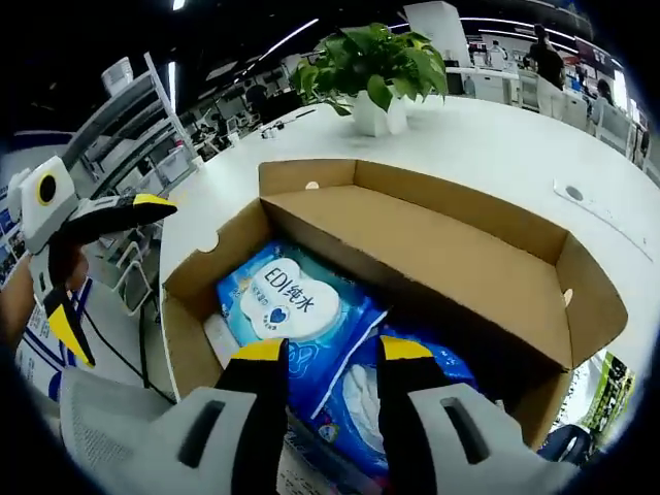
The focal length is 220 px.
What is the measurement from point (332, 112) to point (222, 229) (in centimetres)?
89.2

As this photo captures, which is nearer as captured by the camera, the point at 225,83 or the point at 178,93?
the point at 178,93

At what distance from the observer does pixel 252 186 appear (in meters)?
0.51

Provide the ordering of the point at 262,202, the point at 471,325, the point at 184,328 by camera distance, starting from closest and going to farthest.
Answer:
1. the point at 471,325
2. the point at 184,328
3. the point at 262,202

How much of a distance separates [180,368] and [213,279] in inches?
4.75

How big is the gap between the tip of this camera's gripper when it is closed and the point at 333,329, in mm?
21

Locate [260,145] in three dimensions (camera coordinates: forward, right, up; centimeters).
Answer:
(84.5, -30.8, 42.6)

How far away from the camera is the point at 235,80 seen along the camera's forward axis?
14.551 feet

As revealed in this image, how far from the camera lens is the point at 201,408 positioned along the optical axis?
0.04 meters

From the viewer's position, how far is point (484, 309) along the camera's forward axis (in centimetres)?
8.0

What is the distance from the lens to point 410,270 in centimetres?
11.0

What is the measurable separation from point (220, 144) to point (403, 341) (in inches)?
216.31

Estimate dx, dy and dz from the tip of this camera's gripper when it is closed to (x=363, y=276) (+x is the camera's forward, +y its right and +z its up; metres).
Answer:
(0.018, 0.011, 0.033)

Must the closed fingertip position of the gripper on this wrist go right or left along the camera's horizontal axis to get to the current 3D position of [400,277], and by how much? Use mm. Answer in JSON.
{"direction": "right", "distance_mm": 26}

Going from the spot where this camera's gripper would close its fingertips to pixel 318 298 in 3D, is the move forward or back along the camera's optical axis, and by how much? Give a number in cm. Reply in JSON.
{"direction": "forward", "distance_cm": 4.0}

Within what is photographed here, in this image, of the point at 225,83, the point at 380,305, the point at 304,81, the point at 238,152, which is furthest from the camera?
the point at 225,83

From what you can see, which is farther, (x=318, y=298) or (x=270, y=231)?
(x=270, y=231)

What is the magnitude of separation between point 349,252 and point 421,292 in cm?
5.3

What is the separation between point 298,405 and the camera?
0.11 metres

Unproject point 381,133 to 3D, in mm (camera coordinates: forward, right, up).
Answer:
(480, 123, 273)

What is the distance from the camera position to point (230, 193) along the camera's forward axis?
544mm

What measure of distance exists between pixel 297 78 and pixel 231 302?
487 millimetres

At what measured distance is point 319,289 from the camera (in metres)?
0.18

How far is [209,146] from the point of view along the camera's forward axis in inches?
162.84

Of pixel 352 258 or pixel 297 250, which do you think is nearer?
pixel 352 258

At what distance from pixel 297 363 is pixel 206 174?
1.03 metres

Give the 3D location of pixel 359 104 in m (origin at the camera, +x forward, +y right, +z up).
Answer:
(0.430, 0.065, 0.324)
